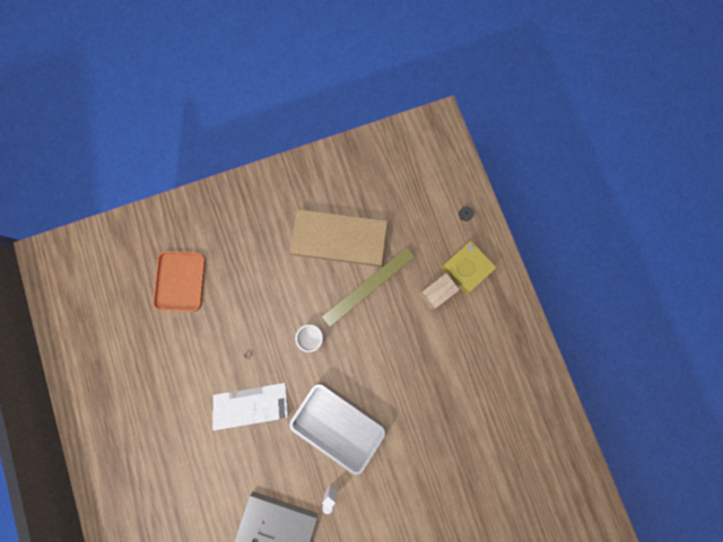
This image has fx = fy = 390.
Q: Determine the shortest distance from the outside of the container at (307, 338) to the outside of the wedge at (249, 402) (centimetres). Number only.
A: 8.5
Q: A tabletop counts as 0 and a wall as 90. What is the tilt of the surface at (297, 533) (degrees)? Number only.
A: 0
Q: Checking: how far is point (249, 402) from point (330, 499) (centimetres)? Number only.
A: 25.6
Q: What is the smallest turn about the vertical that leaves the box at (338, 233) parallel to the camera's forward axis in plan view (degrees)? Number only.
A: 81
